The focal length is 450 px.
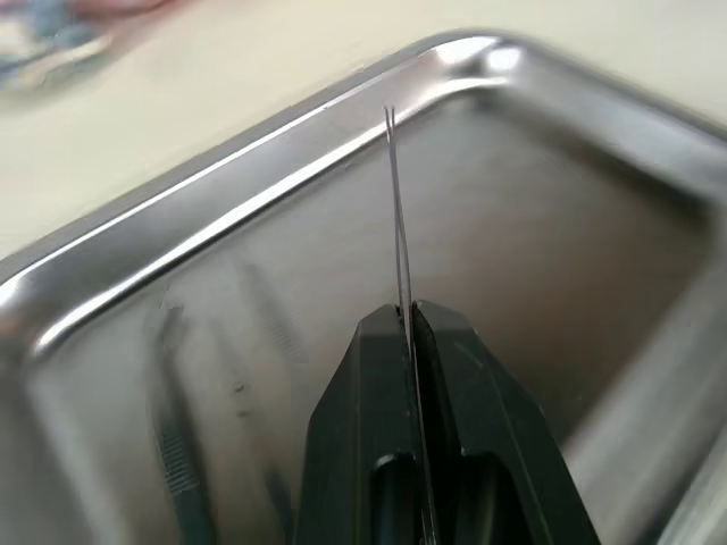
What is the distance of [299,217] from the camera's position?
18.0 cm

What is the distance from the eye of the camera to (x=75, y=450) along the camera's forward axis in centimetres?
12.9

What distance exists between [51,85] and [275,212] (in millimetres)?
194

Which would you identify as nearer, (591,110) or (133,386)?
(133,386)

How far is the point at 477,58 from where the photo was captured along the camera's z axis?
215 millimetres

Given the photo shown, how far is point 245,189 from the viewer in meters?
0.177

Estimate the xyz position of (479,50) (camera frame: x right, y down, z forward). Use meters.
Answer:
(0.055, -0.103, 0.212)

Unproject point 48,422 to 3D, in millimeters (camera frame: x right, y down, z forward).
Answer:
(-94, 46, 132)

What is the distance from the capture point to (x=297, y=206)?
0.602ft

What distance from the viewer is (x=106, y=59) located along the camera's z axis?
0.966 feet

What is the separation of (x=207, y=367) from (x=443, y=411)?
3.93 inches

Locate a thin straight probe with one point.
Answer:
[395, 193]

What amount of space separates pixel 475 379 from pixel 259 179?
13.6 centimetres

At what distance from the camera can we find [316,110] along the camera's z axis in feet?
0.604

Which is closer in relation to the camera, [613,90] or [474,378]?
[474,378]

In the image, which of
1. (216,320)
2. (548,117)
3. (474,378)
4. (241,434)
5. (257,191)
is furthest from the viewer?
(548,117)

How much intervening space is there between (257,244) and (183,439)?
0.243ft

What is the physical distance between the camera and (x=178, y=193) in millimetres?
161
